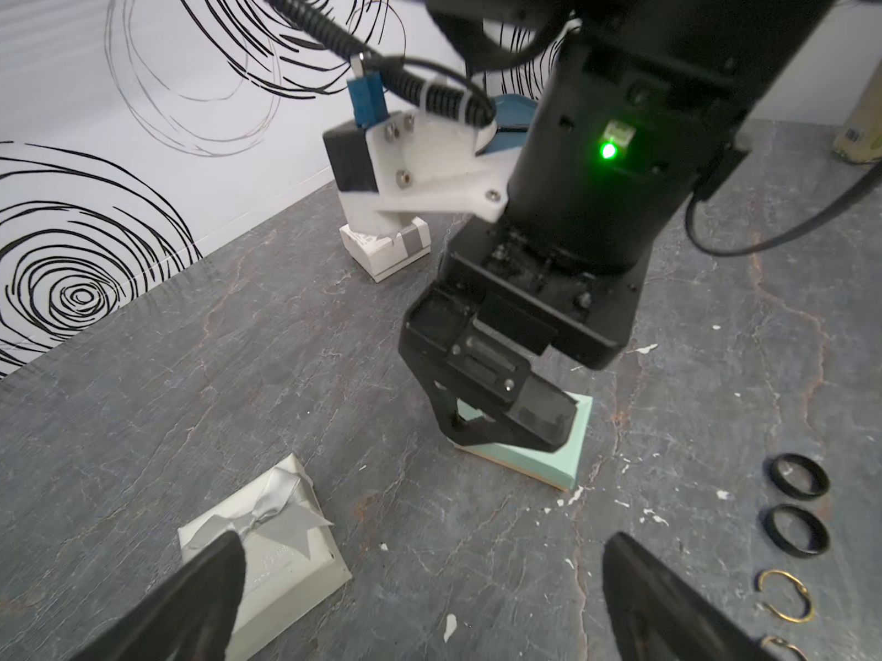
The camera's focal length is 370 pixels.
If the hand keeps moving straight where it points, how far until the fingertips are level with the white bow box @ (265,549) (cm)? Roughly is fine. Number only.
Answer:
7
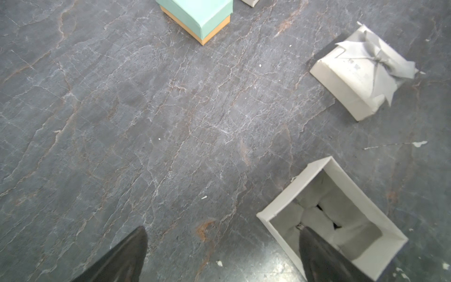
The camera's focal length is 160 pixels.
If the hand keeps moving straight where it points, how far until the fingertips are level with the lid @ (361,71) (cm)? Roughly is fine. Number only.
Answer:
11
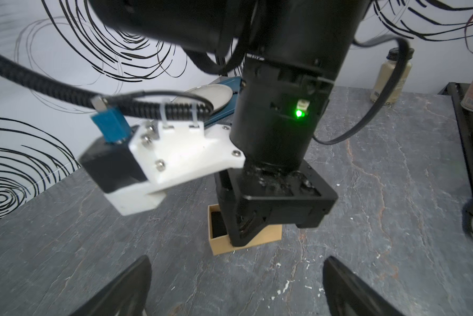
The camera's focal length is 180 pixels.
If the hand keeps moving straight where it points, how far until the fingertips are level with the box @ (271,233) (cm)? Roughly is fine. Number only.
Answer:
10
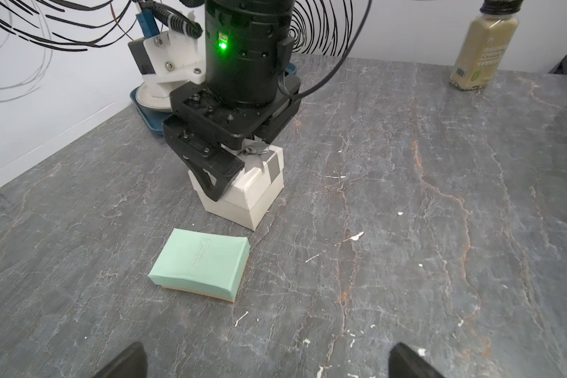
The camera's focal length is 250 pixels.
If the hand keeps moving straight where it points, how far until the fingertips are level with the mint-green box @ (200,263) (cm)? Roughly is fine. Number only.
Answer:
12
